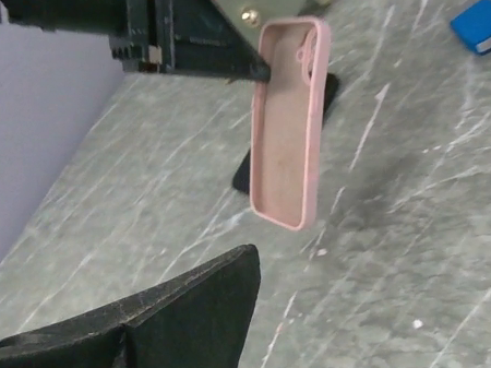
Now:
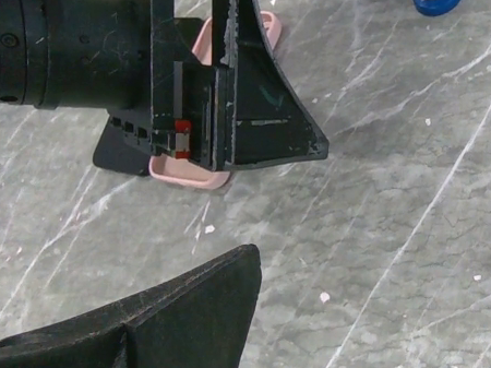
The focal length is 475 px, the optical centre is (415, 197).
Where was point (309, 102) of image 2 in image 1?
[419, 151]
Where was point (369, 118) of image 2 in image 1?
[472, 171]
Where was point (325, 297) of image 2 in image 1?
[418, 324]
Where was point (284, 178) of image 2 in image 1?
[391, 215]
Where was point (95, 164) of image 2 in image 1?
[233, 187]
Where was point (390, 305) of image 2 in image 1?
[476, 338]
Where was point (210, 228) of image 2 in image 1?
[322, 251]
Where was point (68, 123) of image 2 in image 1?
[214, 152]
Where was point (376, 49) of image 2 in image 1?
[485, 112]
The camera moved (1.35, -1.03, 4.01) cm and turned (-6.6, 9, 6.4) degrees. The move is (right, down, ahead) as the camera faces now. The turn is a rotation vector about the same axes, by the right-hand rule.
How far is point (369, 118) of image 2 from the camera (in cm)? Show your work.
In image 1: (472, 171)
Lens distortion: small
Without the rotation = (472, 171) rotated by (6.6, -9, -6.4) degrees = (391, 114)
Parallax in x = 391 - 369 = 22 px
Pixels from centre = 391 - 415 = -24 px
Depth = (focal length * move right - pixels from centre * move ahead) / parallax = (475 * 1.35 - (-24) * 4.01) / 22 = (641.25 - (-96.24)) / 22 = 737.49 / 22 = 33.5 cm
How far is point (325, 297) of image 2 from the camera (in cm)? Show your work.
In image 1: (418, 324)
Lens distortion: small
Without the rotation = (418, 324) rotated by (6.6, -9, -6.4) degrees = (355, 271)
Parallax in x = 355 - 325 = 30 px
Pixels from centre = 355 - 415 = -60 px
Depth = (focal length * move right - pixels from centre * move ahead) / parallax = (475 * 1.35 - (-60) * 4.01) / 30 = (641.25 - (-240.6)) / 30 = 881.85 / 30 = 29.4 cm
